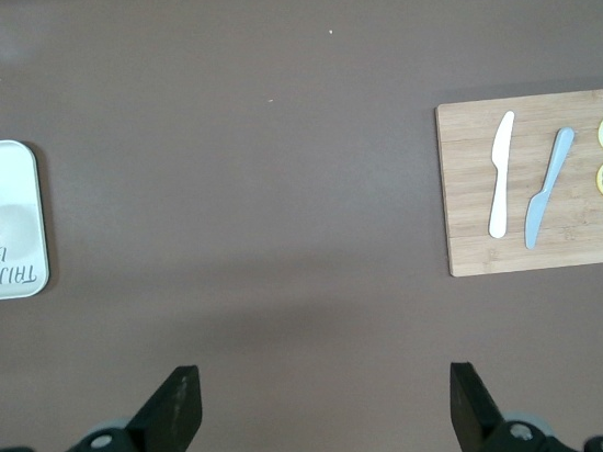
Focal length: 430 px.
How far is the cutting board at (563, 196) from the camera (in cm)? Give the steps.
Physical span ≈ 23.5 cm
Edge pixels: (554, 94), (570, 265)
Span in pixels = √((570 - 554)² + (265 - 94)²) = 172 px
Depth = focal length · physical span / span in pixels = 430 · 23.5 / 172 = 58.8 cm
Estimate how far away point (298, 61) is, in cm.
58.7
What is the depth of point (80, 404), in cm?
60.0
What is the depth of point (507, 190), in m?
0.58
